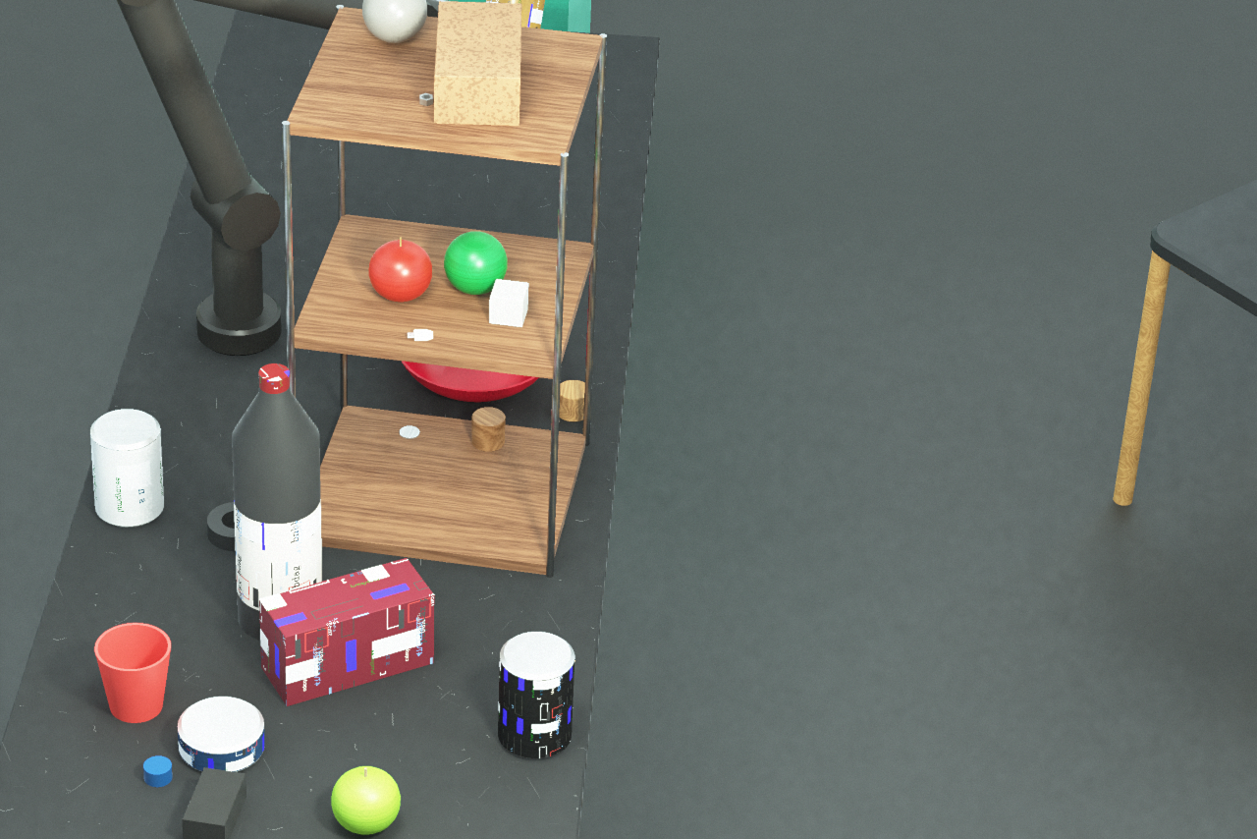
Seen from the camera, the cup at (134, 670) lies at a depth of 3.29 metres.
The cylinder at (572, 400) is at a depth of 3.78 metres.
Straight-line distance, the spot at (332, 524) to the spot at (477, 393): 0.26 metres.
The distance separating the cup at (134, 670) and the can at (535, 695) is roughly 0.40 metres.
Of the two, the ball at (475, 262) and the spot at (904, 406), the farther is the spot at (904, 406).
The estimated depth of the can at (535, 695) from the camera is 3.27 metres.
Between the spot at (628, 419) and the spot at (332, 524), the one that comes first in depth is the spot at (332, 524).
The segment joining the spot at (225, 403) and the cylinder at (572, 400) has a length of 0.39 metres.
